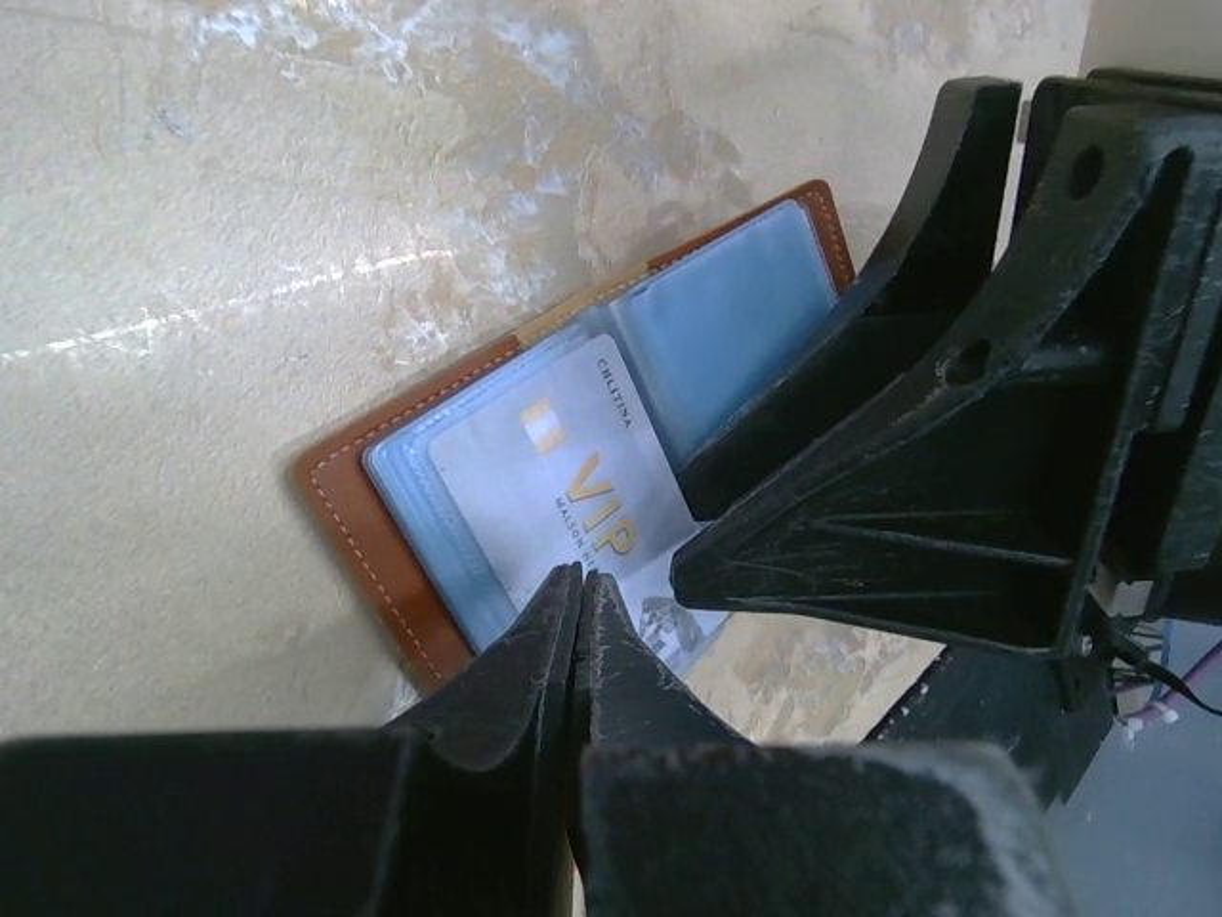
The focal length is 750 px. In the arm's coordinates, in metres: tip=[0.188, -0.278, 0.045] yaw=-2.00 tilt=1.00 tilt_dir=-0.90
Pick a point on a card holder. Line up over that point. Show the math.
Card holder: at (350, 511)
Spot straight below the gripper: (527, 574)
Error right in the picture: about -0.038 m
Error up in the picture: about 0.015 m
Picture right, in the arm's axes = (cos(yaw), sin(yaw)) = (cos(-2.00), sin(-2.00)) = (-0.416, -0.909)
Picture up, in the arm's axes = (-sin(yaw), cos(yaw)) = (0.909, -0.416)
Move = error right * picture right + error up * picture up = -0.038 * (-0.416, -0.909) + 0.015 * (0.909, -0.416) = (0.029, 0.028) m
New position = tip + move = (0.188, -0.278) + (0.029, 0.028) = (0.217, -0.250) m
Distance to move = sqrt(0.029^2 + 0.028^2) = 0.040 m
Already lined up (within 0.02 m)? 0.040 >= 0.02, so no
